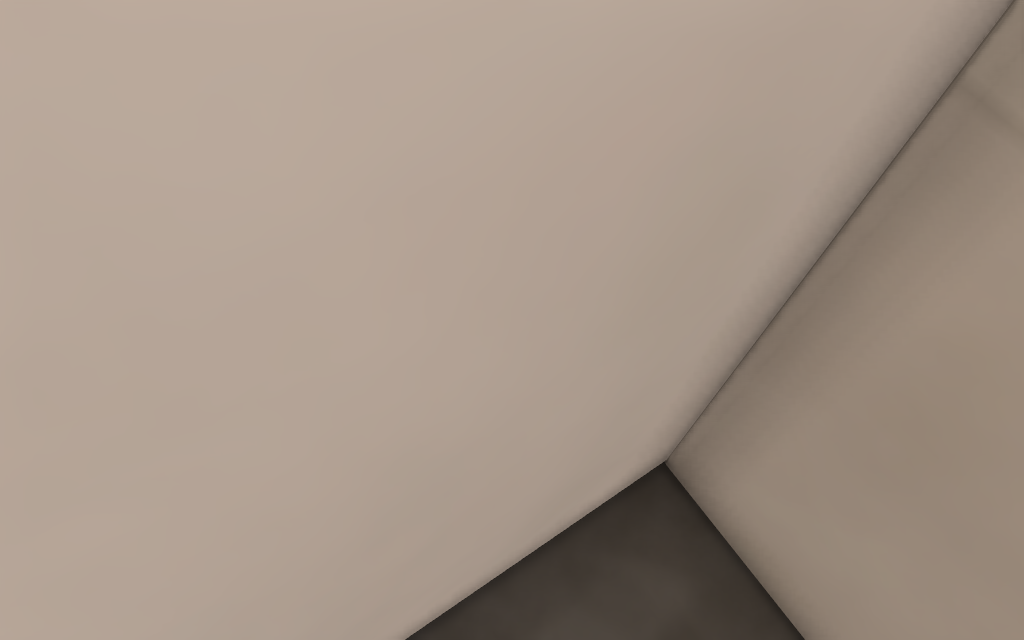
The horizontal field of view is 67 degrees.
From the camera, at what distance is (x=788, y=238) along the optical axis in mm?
234

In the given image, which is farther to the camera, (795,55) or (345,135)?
(795,55)

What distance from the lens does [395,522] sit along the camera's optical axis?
21.9 centimetres

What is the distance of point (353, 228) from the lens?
10.1cm

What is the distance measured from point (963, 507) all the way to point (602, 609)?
0.662ft

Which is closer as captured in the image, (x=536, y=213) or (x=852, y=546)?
(x=536, y=213)

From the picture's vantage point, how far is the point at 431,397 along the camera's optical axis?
0.532 ft

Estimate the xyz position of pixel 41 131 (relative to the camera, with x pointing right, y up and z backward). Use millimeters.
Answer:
(-40, 16, -65)

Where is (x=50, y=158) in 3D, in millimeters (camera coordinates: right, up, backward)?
(-40, 14, -67)

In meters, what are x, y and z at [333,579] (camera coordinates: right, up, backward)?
(-0.053, -0.077, -0.227)

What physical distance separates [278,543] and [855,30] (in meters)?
0.16

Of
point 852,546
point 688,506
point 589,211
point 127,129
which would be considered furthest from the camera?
point 688,506

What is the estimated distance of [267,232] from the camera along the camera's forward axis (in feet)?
0.30

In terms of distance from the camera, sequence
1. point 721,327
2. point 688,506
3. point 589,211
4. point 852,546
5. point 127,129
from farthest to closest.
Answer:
point 688,506 > point 852,546 > point 721,327 > point 589,211 > point 127,129

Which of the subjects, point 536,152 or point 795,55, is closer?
point 536,152

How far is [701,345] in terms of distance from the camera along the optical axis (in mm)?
277

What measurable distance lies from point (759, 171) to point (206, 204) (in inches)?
5.11

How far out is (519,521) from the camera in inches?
13.07

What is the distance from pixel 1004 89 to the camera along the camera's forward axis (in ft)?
0.65

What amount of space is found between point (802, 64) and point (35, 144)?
0.418ft

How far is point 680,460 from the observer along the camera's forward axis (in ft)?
1.45

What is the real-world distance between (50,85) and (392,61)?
33mm

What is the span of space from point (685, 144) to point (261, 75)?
8.8 centimetres
